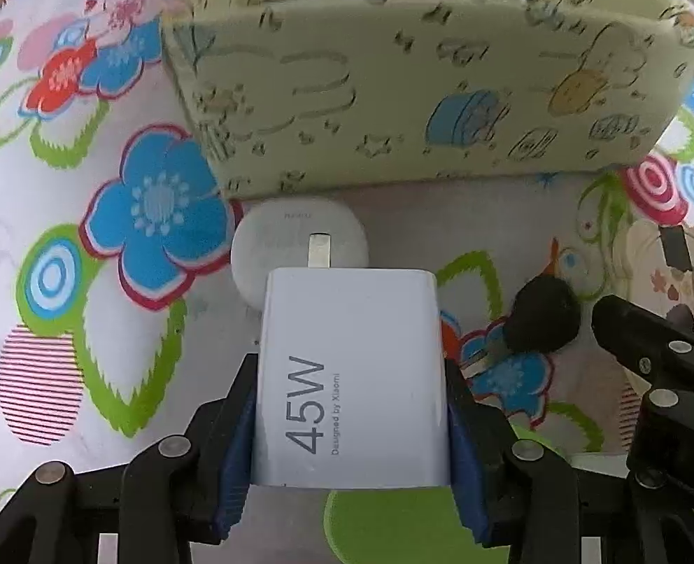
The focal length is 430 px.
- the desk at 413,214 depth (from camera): 18.2 cm
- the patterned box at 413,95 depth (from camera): 12.6 cm
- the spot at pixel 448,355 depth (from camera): 16.4 cm
